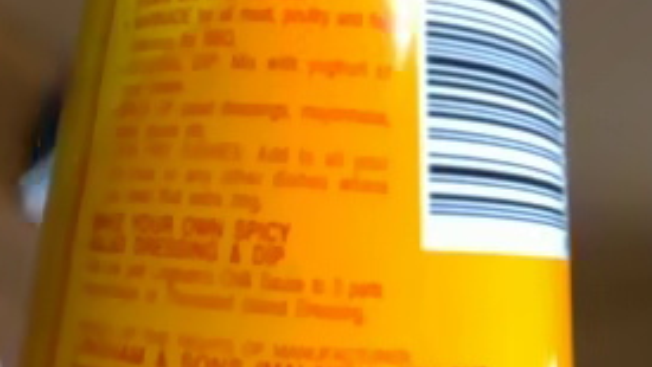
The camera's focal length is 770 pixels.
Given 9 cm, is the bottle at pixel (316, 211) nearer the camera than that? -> yep
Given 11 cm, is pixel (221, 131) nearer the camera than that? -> yep
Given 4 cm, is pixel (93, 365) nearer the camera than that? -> nope
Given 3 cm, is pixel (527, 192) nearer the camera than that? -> nope
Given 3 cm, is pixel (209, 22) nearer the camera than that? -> nope
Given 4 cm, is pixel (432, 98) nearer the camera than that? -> nope
